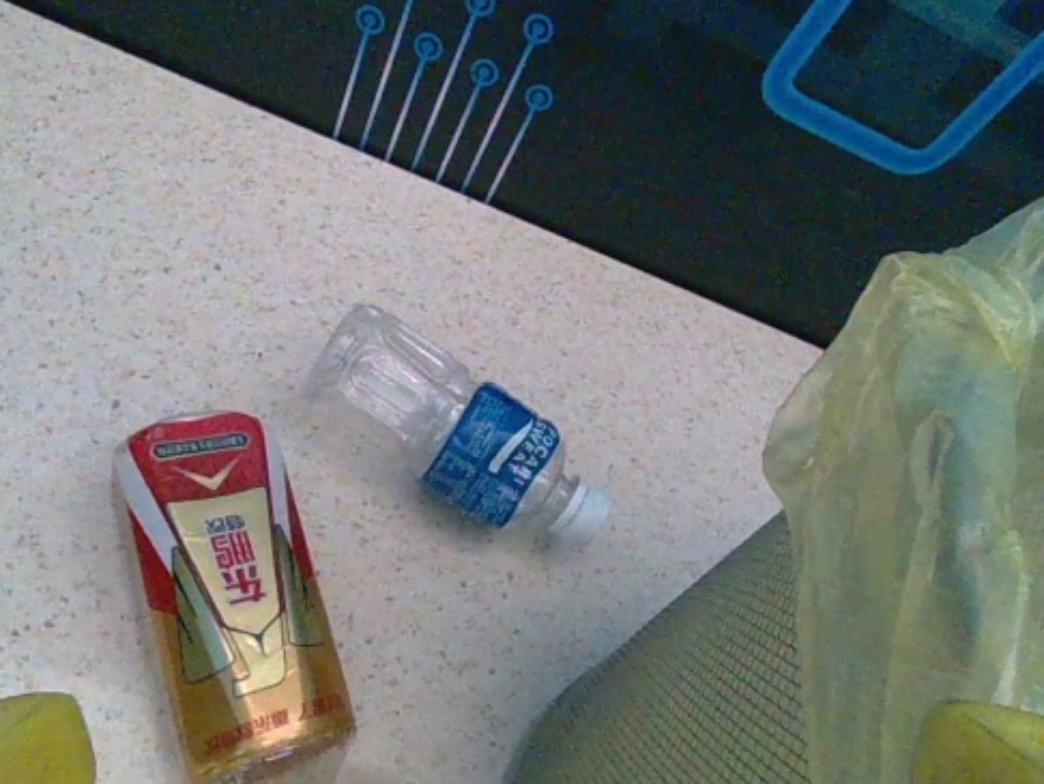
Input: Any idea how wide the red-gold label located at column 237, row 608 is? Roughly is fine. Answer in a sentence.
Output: The estimated width of the red-gold label located at column 237, row 608 is 0.06 m.
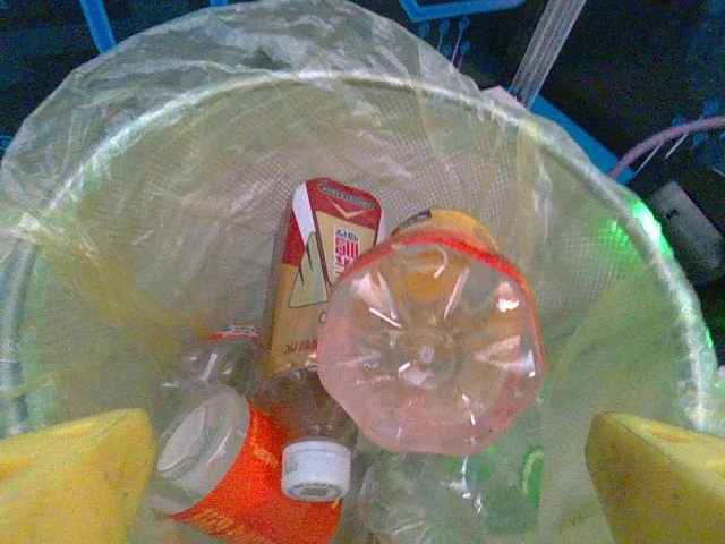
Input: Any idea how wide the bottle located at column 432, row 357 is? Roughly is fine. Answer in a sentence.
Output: The estimated width of the bottle located at column 432, row 357 is 0.06 m.
